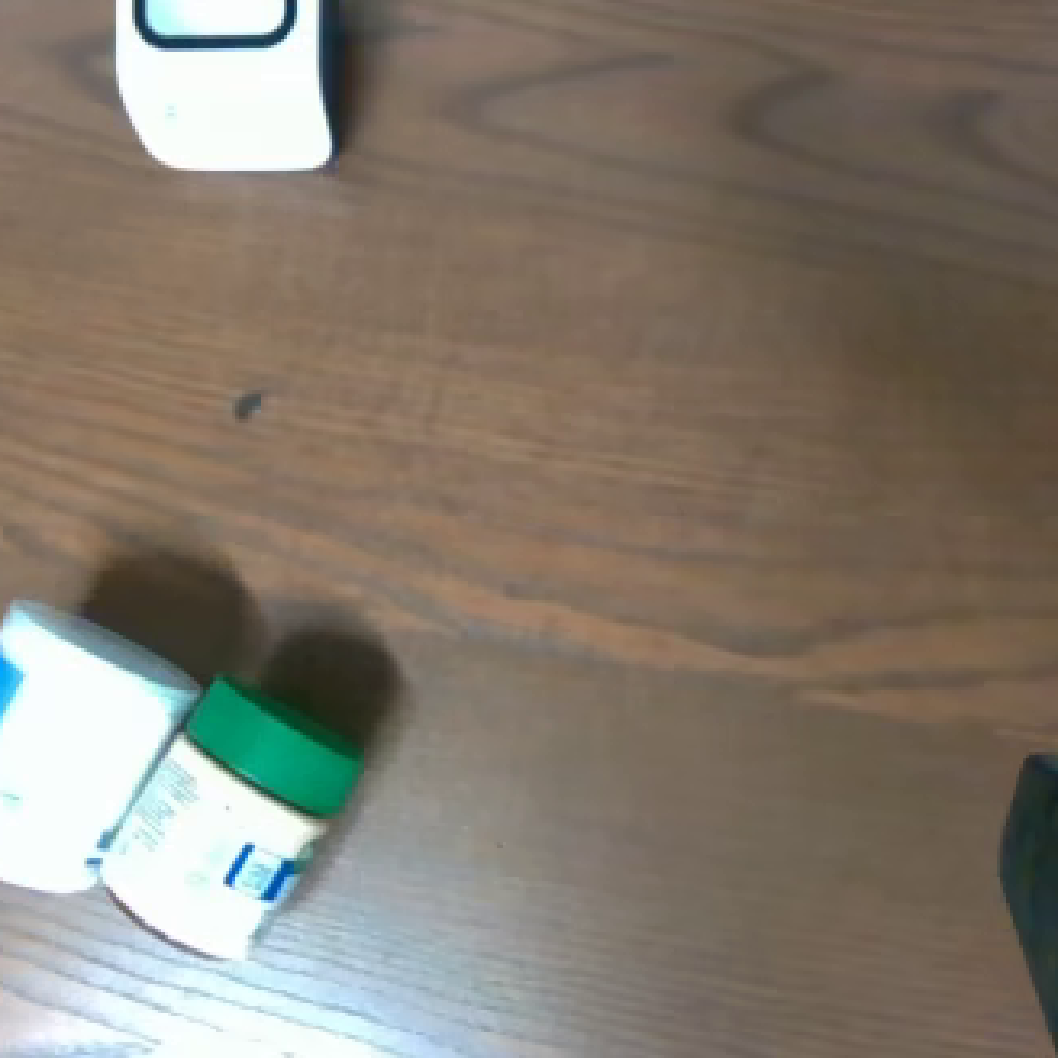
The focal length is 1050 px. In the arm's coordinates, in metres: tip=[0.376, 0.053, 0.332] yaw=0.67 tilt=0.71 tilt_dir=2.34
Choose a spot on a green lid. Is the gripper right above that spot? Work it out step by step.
Green lid: at (249, 733)
Going straight down, the gripper lands at: (535, 795)
Offset right in the picture: about -0.101 m
Offset up in the picture: about 0.022 m
Picture right, in the arm's axes = (cos(yaw), sin(yaw)) = (cos(0.67), sin(0.67)) = (0.784, 0.621)
Picture up, in the arm's axes = (-sin(yaw), cos(yaw)) = (-0.621, 0.784)
Move = offset right * picture right + offset up * picture up = -0.101 * (0.784, 0.621) + 0.022 * (-0.621, 0.784) = (-0.093, -0.045) m
Goal = tip + move = (0.376, 0.053) + (-0.093, -0.045) = (0.283, 0.008) m
Distance to move = sqrt((-0.093)^2 + (-0.045)^2) = 0.103 m
Lined up (within 0.02 m)? 0.103 >= 0.02, so no
